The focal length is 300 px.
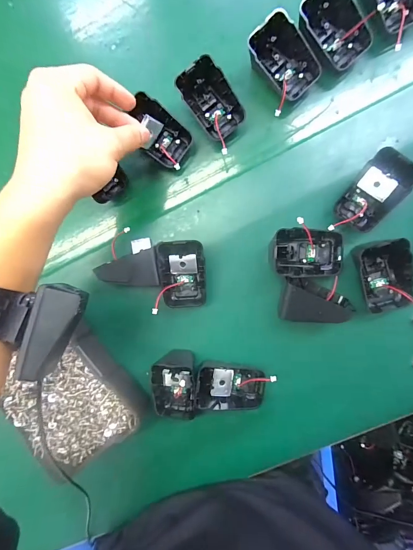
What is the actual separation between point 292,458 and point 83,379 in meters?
0.236

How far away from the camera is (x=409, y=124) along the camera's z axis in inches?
11.50

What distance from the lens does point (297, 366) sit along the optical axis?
32.6 centimetres

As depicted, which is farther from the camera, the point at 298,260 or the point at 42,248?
the point at 298,260

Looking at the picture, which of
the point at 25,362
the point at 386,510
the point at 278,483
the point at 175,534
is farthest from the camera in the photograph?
the point at 386,510

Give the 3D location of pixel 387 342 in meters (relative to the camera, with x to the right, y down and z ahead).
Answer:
(0.181, 0.068, 0.305)

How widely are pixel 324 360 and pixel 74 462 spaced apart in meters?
0.288

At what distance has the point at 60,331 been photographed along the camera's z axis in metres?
0.216

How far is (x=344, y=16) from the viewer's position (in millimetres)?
288

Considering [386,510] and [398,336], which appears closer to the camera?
[398,336]

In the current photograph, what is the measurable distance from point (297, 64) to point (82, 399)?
0.393 metres

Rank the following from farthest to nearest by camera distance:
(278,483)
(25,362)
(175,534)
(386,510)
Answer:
1. (386,510)
2. (278,483)
3. (175,534)
4. (25,362)

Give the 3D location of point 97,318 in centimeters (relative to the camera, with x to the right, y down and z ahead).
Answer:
(-12.1, 4.8, 33.7)

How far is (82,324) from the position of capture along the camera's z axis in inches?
13.01

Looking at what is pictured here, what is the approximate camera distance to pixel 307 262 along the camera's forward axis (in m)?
0.303

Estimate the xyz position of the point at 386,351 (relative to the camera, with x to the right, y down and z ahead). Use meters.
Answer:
(0.180, 0.076, 0.304)

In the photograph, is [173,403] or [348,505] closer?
[173,403]

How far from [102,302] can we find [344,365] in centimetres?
26.7

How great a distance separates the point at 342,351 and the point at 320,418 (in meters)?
0.076

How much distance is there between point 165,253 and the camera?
11.80 inches

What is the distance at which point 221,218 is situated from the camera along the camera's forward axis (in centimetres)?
31.4

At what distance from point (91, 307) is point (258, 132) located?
10.30 inches

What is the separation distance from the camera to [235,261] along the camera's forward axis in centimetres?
31.4
